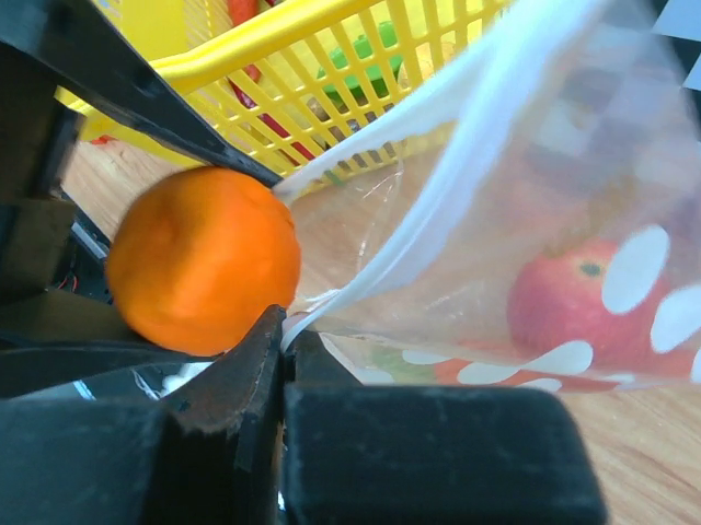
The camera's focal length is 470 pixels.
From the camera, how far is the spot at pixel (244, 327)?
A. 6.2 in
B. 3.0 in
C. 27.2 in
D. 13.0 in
A. 6.2 in
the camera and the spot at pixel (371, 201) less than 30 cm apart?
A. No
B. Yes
A. No
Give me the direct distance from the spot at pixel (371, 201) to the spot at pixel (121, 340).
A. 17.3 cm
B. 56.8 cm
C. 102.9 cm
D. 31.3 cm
D. 31.3 cm
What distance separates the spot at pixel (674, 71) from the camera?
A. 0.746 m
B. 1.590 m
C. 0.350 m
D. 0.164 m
C. 0.350 m
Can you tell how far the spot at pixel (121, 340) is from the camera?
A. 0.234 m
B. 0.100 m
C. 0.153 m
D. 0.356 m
C. 0.153 m
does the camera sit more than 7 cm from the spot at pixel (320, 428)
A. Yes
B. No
B. No
